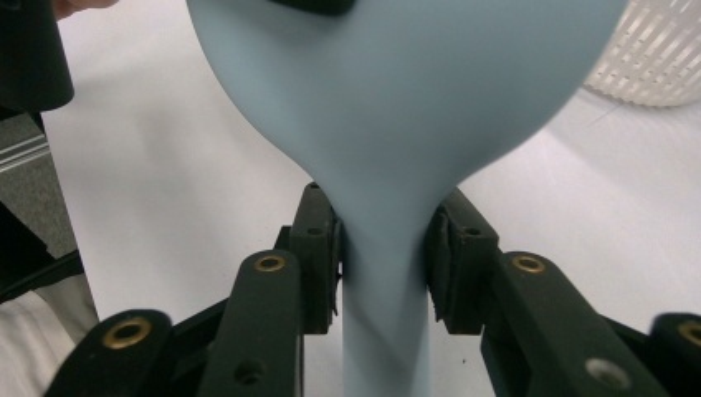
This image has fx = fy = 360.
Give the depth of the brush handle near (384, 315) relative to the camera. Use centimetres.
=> 8.7
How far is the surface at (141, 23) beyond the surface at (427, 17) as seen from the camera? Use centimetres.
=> 20.4
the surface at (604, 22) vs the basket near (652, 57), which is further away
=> basket near (652, 57)
